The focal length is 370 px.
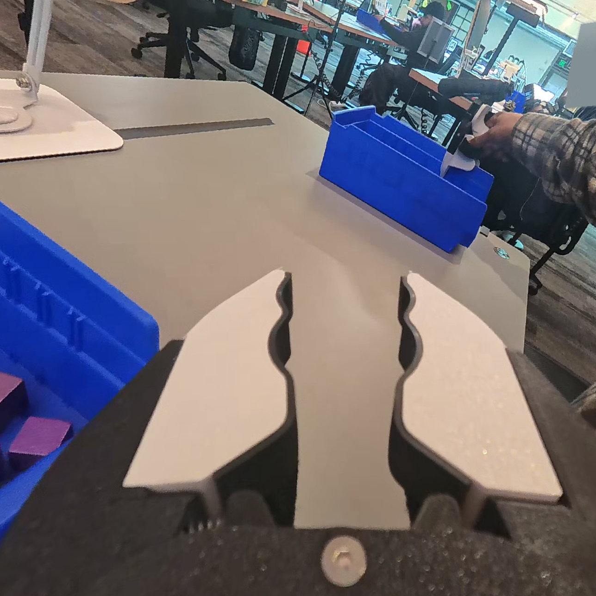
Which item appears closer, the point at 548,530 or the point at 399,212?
the point at 548,530

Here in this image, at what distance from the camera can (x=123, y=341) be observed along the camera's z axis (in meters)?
0.20

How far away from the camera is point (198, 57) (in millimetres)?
3448

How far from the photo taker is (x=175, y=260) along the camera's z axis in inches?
14.93

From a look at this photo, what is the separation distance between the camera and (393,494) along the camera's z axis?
0.869ft

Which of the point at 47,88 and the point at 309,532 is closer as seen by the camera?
the point at 309,532

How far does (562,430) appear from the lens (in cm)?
6.6

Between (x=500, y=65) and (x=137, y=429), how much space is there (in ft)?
18.67

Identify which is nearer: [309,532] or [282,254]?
[309,532]

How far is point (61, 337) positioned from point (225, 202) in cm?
30.1

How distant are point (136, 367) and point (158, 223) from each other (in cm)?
24.5

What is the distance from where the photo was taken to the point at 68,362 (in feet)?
0.76

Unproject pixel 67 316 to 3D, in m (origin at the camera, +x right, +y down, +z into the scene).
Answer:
(-0.117, 0.010, 0.213)

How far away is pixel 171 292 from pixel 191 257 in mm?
56

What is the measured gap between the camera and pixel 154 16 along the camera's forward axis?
3.99 metres

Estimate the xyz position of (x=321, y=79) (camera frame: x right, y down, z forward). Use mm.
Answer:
(227, -1811, 3130)

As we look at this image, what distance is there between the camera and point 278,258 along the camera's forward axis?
43.6 cm

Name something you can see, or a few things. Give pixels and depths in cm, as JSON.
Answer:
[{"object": "table", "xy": [216, 205], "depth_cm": 47.3}]
